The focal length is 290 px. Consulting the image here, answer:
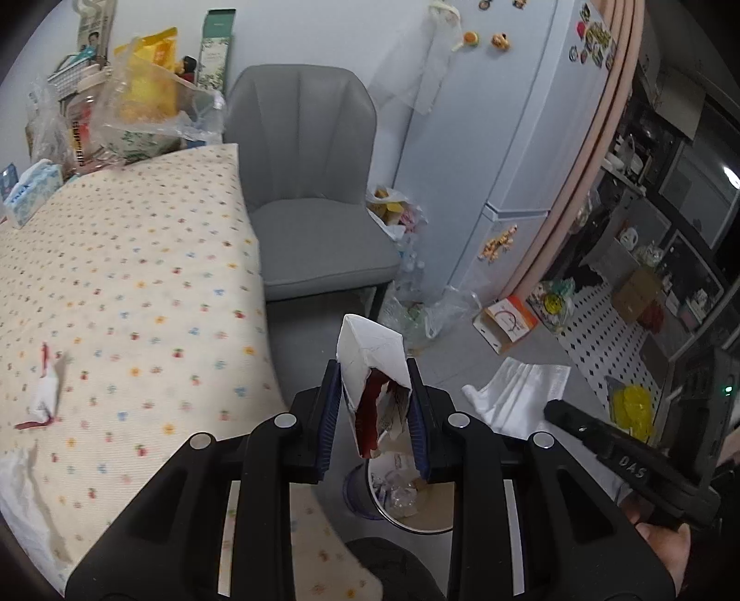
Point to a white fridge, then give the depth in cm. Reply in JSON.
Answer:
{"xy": [518, 139], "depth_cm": 65.2}

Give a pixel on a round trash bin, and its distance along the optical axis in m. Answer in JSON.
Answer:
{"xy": [407, 499], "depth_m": 0.556}

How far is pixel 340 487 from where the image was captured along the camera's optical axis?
0.709m

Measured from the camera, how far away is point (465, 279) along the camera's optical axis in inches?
40.32

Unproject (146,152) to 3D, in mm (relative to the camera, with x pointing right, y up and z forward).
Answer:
(-387, 249, 330)

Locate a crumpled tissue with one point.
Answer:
(19, 486)

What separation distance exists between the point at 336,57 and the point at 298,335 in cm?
103.4

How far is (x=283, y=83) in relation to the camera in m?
0.667

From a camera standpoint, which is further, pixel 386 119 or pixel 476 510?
pixel 386 119

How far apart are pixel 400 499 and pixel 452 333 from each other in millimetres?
786

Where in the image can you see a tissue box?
(33, 194)

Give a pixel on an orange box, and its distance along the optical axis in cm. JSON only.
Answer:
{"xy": [507, 319], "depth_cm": 117.8}

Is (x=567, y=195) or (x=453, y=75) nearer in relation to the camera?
(x=453, y=75)

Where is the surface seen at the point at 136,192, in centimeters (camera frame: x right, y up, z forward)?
(-33.3, 14.8, 28.4)

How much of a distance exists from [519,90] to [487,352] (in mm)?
1039

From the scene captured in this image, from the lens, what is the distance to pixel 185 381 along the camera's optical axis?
151 millimetres

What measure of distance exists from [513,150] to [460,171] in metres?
0.225

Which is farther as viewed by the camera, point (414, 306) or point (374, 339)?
point (414, 306)

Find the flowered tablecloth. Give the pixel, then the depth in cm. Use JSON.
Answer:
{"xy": [139, 278], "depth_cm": 19.3}

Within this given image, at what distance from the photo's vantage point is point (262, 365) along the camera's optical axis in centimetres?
18.5

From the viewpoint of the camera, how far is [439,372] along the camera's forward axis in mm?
1059

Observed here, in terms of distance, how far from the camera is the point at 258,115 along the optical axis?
26.38 inches

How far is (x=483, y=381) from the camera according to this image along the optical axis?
1.070m
